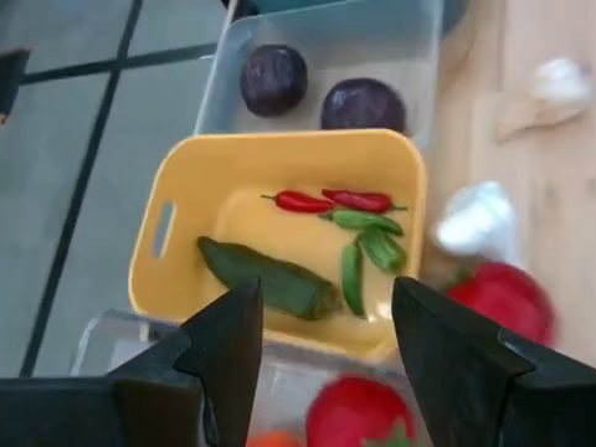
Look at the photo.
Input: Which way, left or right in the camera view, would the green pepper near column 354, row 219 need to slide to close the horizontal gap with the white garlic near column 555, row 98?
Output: right
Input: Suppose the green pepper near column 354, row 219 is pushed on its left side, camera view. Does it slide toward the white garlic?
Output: yes
